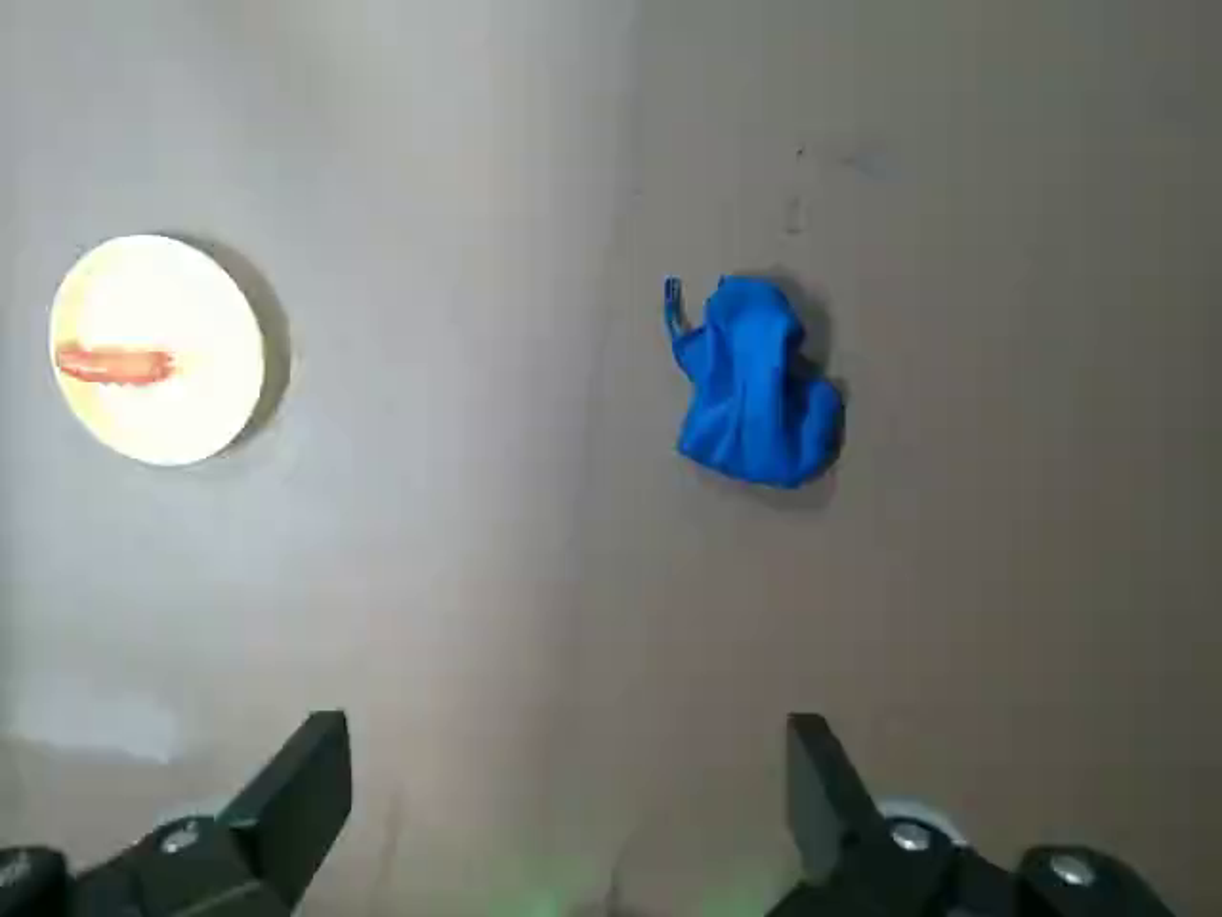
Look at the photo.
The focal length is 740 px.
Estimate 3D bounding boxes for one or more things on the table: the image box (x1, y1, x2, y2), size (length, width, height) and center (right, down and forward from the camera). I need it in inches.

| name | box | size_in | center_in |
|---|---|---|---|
| blue cloth | [664, 277, 844, 489] | [6.2, 4.9, 1.6] | [4.3, -2.3, 21.8] |

